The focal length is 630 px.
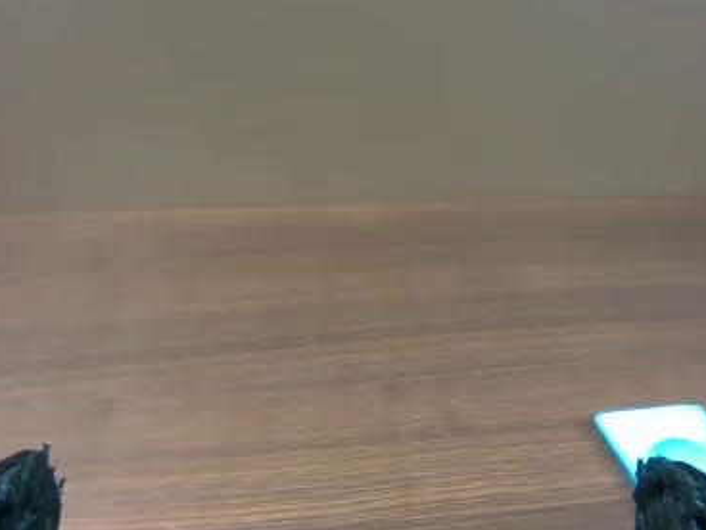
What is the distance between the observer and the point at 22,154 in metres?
0.576

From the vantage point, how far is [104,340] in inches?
16.65

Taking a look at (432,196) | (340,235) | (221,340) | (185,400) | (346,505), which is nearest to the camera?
(346,505)

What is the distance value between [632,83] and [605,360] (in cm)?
33.9

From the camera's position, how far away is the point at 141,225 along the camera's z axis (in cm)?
57.9

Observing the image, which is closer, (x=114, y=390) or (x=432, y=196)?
(x=114, y=390)

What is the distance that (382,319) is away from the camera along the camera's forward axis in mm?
455

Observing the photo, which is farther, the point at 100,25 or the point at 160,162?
the point at 160,162

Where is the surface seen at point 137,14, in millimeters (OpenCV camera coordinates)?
(-184, -214, 532)

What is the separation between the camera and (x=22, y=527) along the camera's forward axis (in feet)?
0.283

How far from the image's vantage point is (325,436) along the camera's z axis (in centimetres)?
35.0

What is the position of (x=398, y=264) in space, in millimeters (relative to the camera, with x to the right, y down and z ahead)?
(38, -1, 530)

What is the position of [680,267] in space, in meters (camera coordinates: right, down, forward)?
(0.285, 0.003, 0.537)

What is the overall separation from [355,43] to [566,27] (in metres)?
0.203

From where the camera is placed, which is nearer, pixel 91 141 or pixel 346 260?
pixel 346 260

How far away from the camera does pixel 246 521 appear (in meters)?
0.299

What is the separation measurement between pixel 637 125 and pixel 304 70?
1.160 ft

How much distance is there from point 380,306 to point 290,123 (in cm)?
22.3

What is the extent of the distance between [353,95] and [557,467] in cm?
38.9

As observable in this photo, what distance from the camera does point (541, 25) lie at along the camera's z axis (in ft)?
1.915

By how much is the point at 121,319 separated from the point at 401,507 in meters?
0.249

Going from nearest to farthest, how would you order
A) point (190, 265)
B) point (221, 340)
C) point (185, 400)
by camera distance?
point (185, 400), point (221, 340), point (190, 265)

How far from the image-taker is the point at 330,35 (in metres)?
0.562
